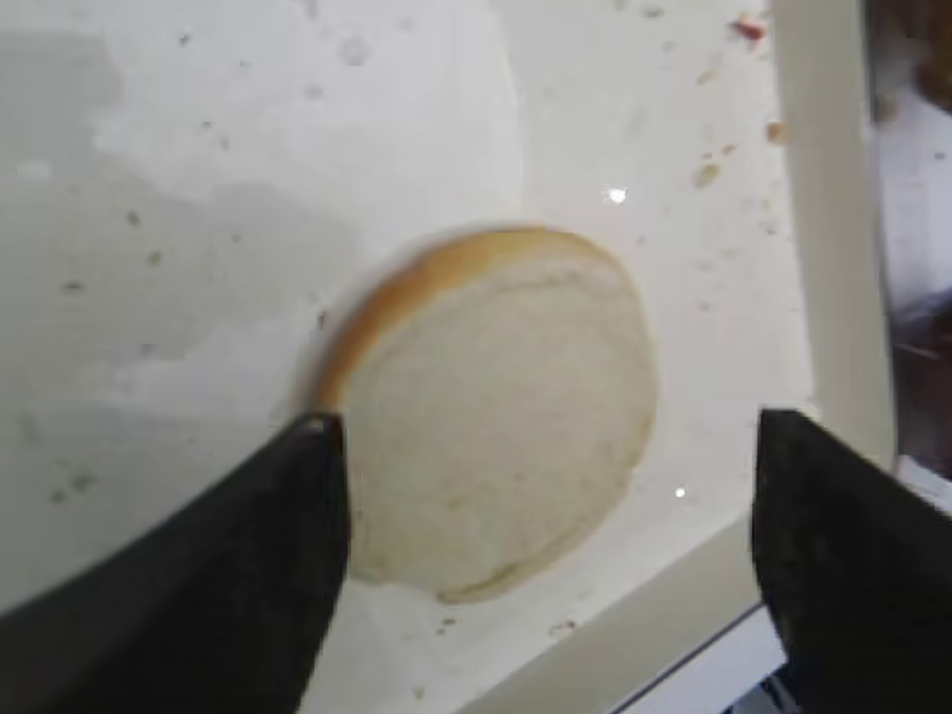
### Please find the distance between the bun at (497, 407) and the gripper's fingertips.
From the fingertips, the distance to the bun at (497, 407) comes to 10.0 cm.

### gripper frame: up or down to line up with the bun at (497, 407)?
To aim directly at the bun at (497, 407), the end effector must shift, in its own frame, down.

